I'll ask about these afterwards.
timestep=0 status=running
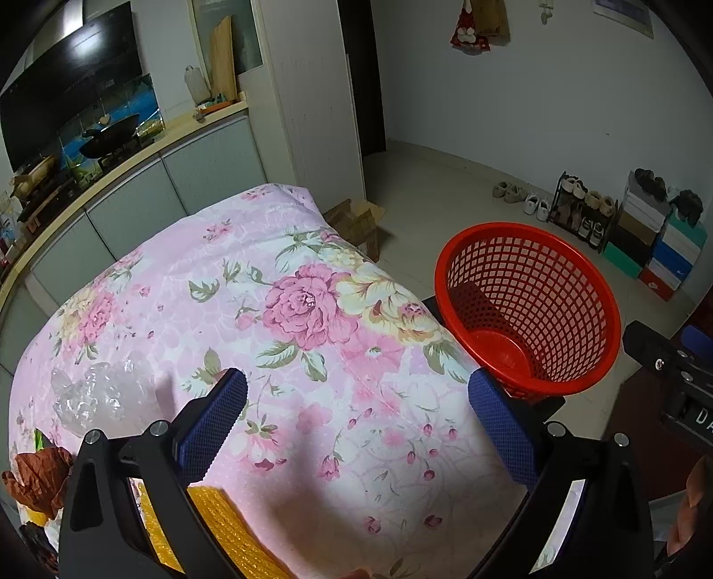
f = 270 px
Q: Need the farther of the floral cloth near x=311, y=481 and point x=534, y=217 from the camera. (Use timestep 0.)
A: point x=534, y=217
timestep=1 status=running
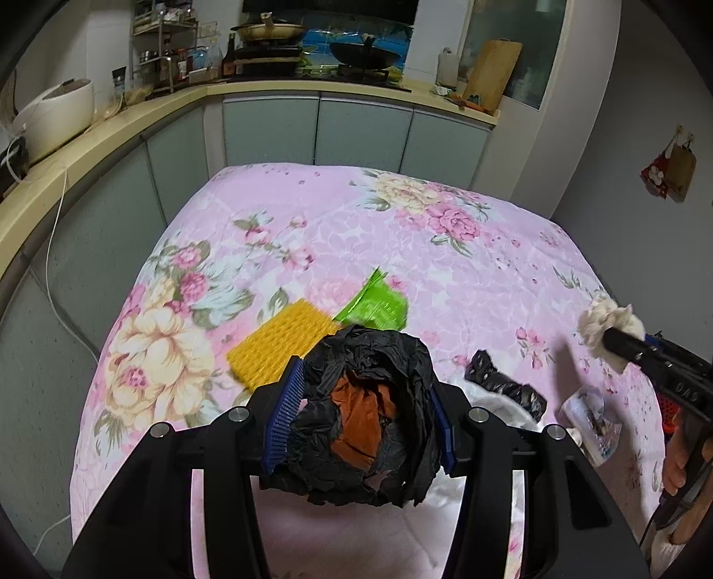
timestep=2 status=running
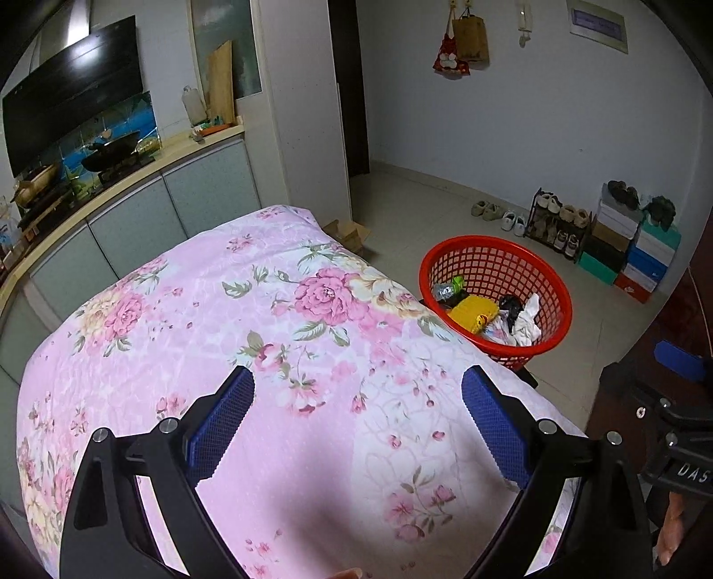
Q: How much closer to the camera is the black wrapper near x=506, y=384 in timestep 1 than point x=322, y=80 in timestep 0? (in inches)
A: 22.0 in
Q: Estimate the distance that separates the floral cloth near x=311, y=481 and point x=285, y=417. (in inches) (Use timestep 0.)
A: 1.7 in
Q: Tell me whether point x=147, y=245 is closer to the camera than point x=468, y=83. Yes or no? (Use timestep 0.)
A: yes
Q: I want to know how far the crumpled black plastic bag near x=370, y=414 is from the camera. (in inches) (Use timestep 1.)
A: 3.5 in
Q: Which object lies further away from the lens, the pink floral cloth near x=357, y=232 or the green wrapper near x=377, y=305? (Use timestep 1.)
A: the pink floral cloth
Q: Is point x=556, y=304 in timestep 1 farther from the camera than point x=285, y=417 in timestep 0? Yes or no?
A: yes
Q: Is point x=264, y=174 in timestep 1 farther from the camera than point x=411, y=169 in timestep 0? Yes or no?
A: no
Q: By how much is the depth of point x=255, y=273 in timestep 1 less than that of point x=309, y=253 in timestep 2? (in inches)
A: 4.2 in
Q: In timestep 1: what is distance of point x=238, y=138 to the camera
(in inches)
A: 33.8 in
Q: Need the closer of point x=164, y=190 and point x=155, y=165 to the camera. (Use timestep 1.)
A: point x=155, y=165
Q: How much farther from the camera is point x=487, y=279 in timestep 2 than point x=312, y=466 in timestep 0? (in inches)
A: 10.6 in
